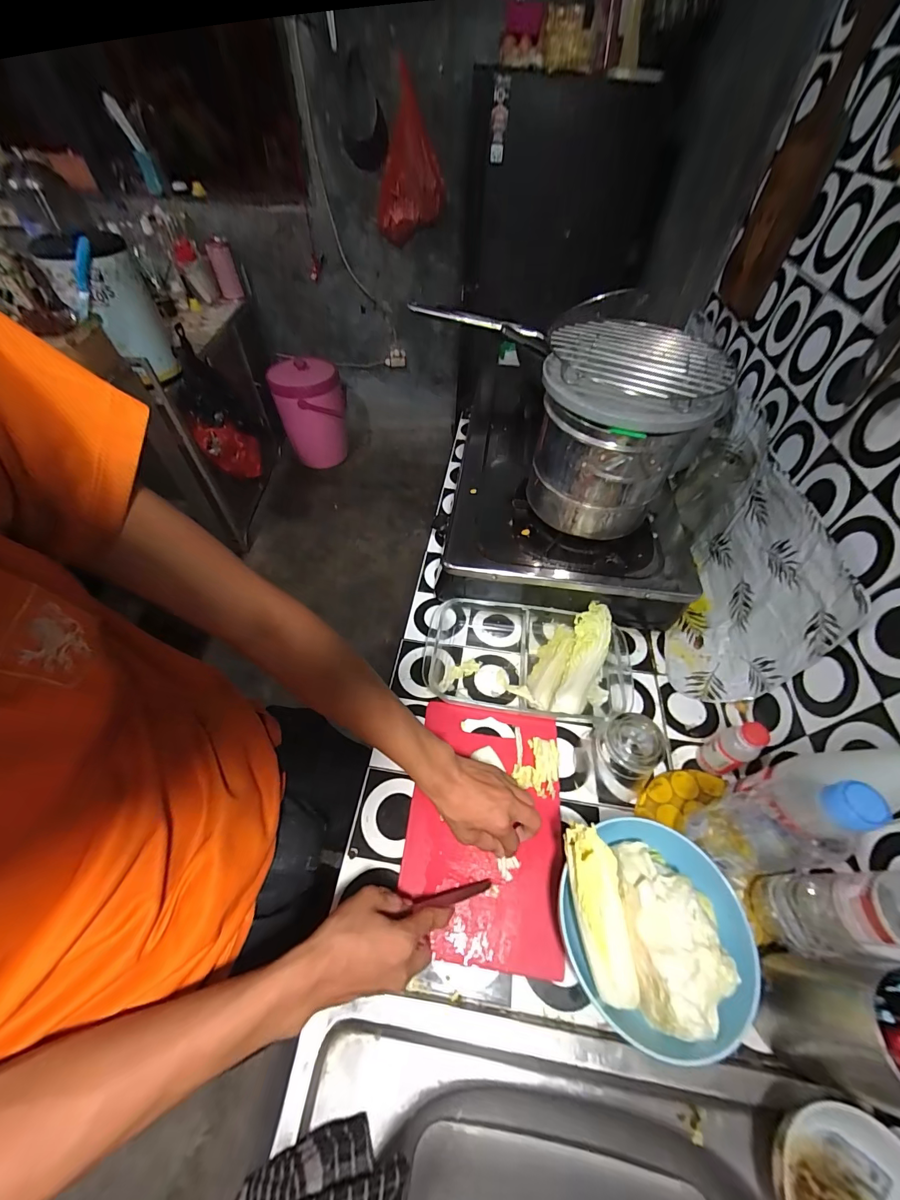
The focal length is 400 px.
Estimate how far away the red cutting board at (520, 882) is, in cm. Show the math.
Opposite edges: (482, 709), (482, 968)
Physical span ≈ 31.6 cm
Span in the image = 968 - 709 = 259 px
Depth = focal length × physical span / span in the image = 400 × 31.6 / 259 = 48.8 cm
